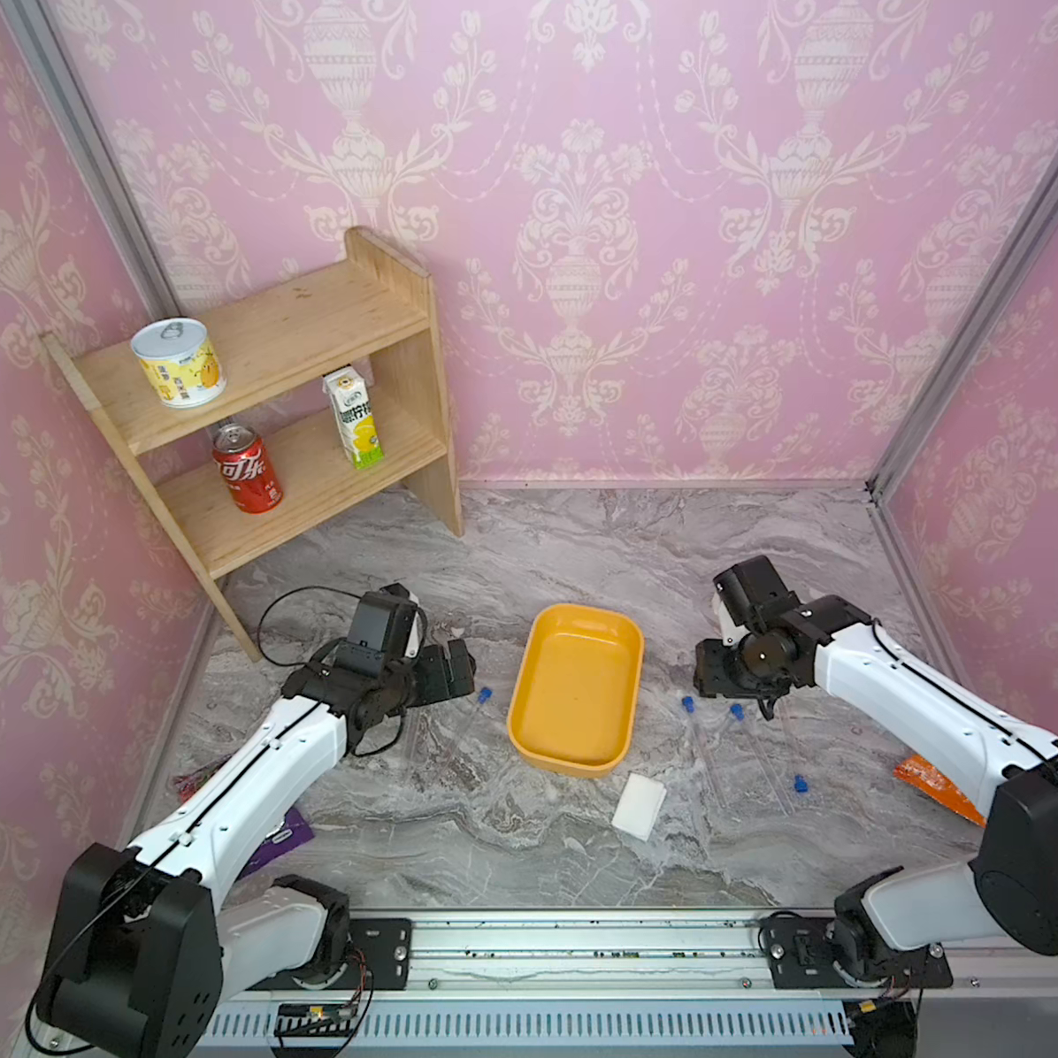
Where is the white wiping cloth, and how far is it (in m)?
(641, 801), 0.863 m
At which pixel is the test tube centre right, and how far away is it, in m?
(687, 703), 0.948 m
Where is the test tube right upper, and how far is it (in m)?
(737, 709), 0.947 m
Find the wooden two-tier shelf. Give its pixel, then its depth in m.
(241, 421), 1.156 m
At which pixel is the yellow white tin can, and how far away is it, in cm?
(179, 356), 67.5 cm
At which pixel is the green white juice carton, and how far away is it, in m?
(347, 390), 0.865 m
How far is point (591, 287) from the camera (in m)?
0.96
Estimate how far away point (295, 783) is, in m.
0.53
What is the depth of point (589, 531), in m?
1.16
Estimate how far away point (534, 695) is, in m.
0.95
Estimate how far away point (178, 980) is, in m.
0.40
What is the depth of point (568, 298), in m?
0.98
